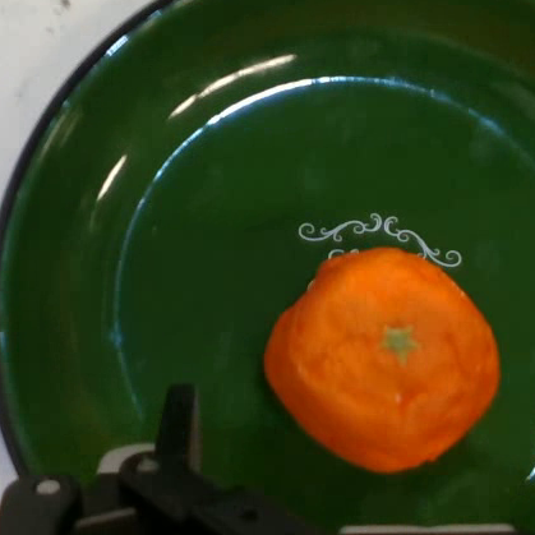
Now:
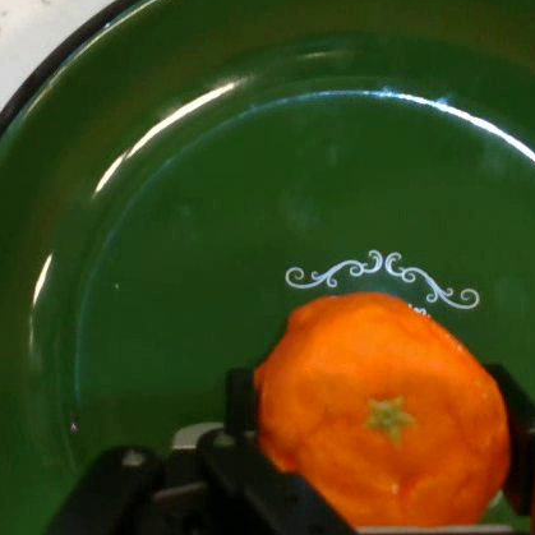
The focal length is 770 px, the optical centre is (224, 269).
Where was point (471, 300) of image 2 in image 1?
[454, 260]
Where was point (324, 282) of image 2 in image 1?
[331, 237]
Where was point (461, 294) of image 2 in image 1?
[446, 254]
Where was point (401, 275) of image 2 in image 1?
[397, 235]
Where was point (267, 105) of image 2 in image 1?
[293, 85]
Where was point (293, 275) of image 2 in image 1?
[305, 229]
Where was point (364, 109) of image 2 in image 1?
[373, 94]
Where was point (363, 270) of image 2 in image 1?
[364, 229]
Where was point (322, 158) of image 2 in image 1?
[336, 133]
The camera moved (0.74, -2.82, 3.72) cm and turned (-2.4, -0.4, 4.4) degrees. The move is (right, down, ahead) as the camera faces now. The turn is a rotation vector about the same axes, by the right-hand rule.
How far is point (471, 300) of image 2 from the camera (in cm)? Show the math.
Match in image 1: (454, 260)
Lens distortion: small
Corrected for the turn = (454, 260) rotated by (2.4, 0.4, -4.4) degrees = (458, 210)
Parallax in y = 210 − 300 = -90 px
Pixels from centre = 210 − 269 = -59 px
Depth = (focal length × move down − pixels from centre × move ahead) ÷ parallax = (770 × (-2.82) − (-59) × 3.72) ÷ (-90) = (-2171.4 − (-219.48)) ÷ (-90) = -1951.92 ÷ (-90) = 21.7 cm
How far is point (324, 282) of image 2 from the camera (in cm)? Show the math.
Match in image 1: (331, 237)
Lens distortion: small
Corrected for the turn = (331, 237) rotated by (2.4, 0.4, -4.4) degrees = (333, 196)
Parallax in y = 196 − 282 = -86 px
Pixels from centre = 196 − 269 = -73 px
Depth = (focal length × move down − pixels from centre × move ahead) ÷ parallax = (770 × (-2.82) − (-73) × 3.72) ÷ (-86) = (-2171.4 − (-271.56)) ÷ (-86) = -1899.84 ÷ (-86) = 22.1 cm
